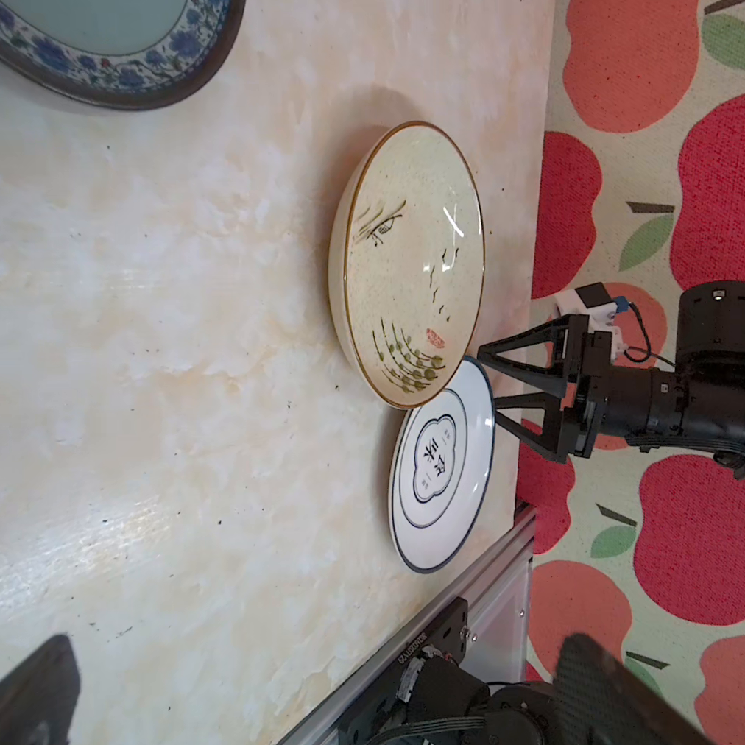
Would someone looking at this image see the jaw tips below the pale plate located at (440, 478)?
yes
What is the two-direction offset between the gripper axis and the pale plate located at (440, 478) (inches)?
4.5 inches right, 7.5 inches down
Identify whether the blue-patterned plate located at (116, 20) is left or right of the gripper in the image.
left
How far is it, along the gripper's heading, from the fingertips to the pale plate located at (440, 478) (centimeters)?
about 29.7 centimeters
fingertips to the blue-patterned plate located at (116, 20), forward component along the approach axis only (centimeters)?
about 18.0 centimeters
